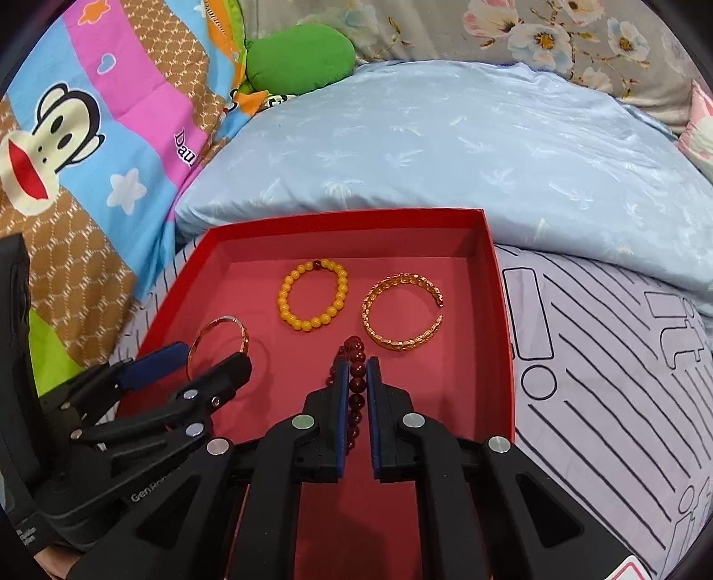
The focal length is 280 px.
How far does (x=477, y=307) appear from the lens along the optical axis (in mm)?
176

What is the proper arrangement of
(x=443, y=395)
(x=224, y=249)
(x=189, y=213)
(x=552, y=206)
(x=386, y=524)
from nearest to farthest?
(x=386, y=524), (x=443, y=395), (x=552, y=206), (x=224, y=249), (x=189, y=213)

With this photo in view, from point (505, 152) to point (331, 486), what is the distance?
1.119 feet

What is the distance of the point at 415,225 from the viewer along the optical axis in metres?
0.19

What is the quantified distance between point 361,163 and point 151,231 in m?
0.29

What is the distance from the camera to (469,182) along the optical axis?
0.22 metres

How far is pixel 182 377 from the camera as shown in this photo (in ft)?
0.63

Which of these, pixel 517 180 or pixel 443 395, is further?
pixel 517 180

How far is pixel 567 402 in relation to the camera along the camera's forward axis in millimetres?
126

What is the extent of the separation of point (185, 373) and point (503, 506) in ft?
0.77

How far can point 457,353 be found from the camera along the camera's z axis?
0.17 metres

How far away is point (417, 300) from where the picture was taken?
0.634ft

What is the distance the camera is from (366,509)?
119 millimetres

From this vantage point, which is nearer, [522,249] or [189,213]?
[522,249]

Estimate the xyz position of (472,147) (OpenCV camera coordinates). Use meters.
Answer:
(0.128, -0.170, 0.255)

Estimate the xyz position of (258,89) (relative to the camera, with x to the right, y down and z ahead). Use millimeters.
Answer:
(-280, -593, 572)

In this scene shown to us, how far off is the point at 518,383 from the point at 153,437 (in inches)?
7.27
